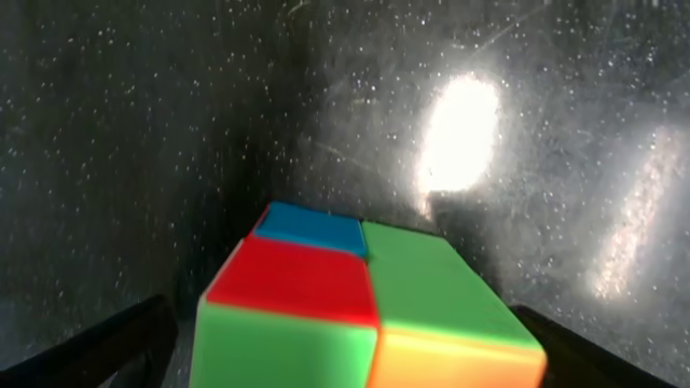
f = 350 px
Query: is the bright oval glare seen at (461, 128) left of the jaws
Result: No
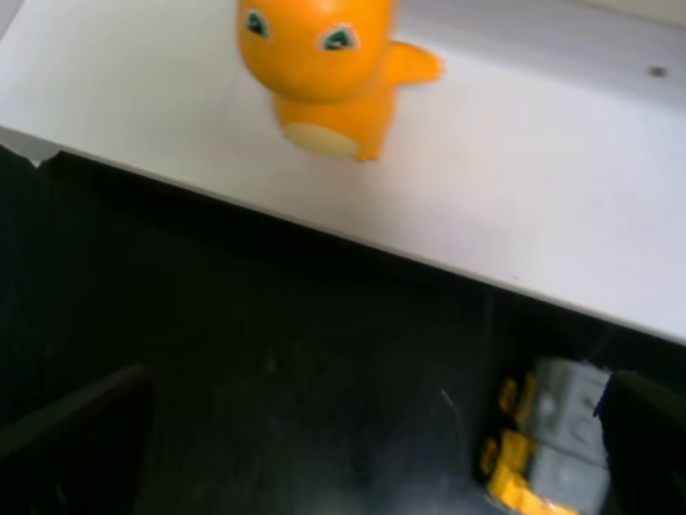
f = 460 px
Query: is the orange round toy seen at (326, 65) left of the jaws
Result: Yes
